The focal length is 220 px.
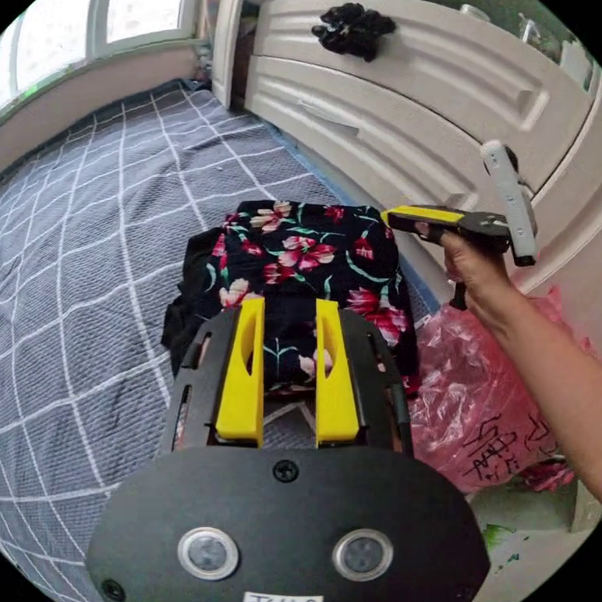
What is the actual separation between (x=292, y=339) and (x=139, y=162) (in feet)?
2.384

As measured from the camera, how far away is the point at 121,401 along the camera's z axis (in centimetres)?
25.0

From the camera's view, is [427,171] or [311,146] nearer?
[427,171]

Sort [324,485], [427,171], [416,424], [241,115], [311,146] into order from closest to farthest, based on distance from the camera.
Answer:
[324,485] → [416,424] → [427,171] → [311,146] → [241,115]

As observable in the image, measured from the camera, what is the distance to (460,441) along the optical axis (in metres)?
0.230

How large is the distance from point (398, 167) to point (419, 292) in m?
0.272

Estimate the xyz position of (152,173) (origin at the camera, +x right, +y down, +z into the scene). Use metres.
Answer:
(-0.417, -0.364, 0.472)

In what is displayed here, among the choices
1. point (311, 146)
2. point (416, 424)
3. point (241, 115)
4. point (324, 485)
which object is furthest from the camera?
point (241, 115)

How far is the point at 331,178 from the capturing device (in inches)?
22.05

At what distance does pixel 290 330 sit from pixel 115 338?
11.91 inches

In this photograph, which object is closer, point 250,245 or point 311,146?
point 250,245

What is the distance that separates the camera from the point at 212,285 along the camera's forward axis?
31.4cm

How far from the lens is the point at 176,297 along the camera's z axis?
0.352 metres

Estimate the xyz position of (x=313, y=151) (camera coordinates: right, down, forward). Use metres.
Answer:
(0.040, -0.437, 0.559)

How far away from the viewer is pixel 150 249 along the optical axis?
1.247 ft

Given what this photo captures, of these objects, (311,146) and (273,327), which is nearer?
(273,327)

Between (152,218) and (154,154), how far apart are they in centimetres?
32.9

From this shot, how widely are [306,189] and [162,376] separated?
0.537 m

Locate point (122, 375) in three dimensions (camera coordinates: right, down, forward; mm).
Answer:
(-287, 120, 268)

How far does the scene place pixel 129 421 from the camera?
241 millimetres

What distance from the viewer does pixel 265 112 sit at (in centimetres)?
59.9

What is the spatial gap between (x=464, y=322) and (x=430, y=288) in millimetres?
162

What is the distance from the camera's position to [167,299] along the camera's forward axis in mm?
346
